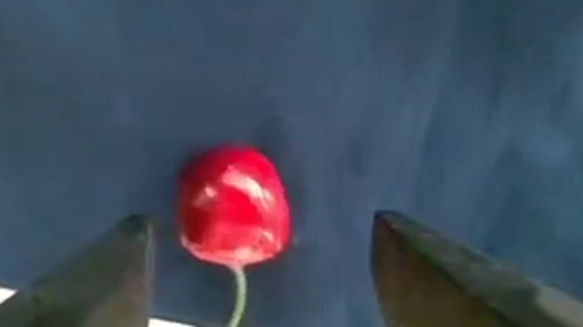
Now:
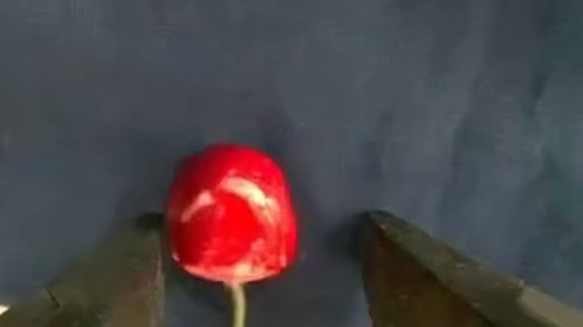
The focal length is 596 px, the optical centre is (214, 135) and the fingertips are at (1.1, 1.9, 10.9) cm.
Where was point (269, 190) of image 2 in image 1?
[265, 184]
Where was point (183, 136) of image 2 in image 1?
[185, 136]
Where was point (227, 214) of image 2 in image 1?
[229, 206]
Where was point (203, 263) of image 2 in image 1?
[208, 249]
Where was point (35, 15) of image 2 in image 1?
[49, 28]
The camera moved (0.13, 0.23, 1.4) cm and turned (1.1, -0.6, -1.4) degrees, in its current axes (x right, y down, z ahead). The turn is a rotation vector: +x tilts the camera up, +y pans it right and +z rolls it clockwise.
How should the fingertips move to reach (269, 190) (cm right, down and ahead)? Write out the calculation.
In image 1: (265, 184)
Lens distortion: small
Corrected for the turn = (265, 184) rotated by (-1.1, 0.6, 1.4) degrees = (270, 197)
Shift in y = 197 - 190 = 7 px, too small to triangulate
Depth by eye: about 10.1 cm
Right of the camera = (x - centre x) * depth / focal length = (269 - 214) * 10.1 / 596 = 0.9 cm
Down from the camera = (y - centre y) * depth / focal length = (190 - 135) * 10.1 / 596 = 0.9 cm
From the fingertips = (right, down, depth) - fingertips = (0.9, 0.9, 10.1) - (1.1, 1.9, 10.9) = (-0.2, -1.0, -0.8) cm
Between the fingers? maybe
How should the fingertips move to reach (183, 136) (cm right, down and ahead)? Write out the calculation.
In image 1: (185, 136)
Lens distortion: small
Corrected for the turn = (185, 136) rotated by (-1.1, 0.6, 1.4) degrees = (191, 147)
Shift in y = 147 - 136 = 11 px
Pixels from centre = 147 - 135 = 12 px
Depth = (focal length * move down - pixels from centre * move ahead) / shift = (596 * 0.23 - 12 * 1.4) / 11 = (137.08 - 16.8) / 11 = 120.28 / 11 = 10.9 cm
Right of the camera = (x - centre x) * depth / focal length = (183 - 214) * 10.9 / 596 = -0.6 cm
Down from the camera = (y - centre y) * depth / focal length = (136 - 135) * 10.9 / 596 = 0.0 cm
From the fingertips = (right, down, depth) - fingertips = (-0.6, 0.0, 10.9) - (1.1, 1.9, 10.9) = (-1.7, -1.9, 0.0) cm
Between the fingers? maybe
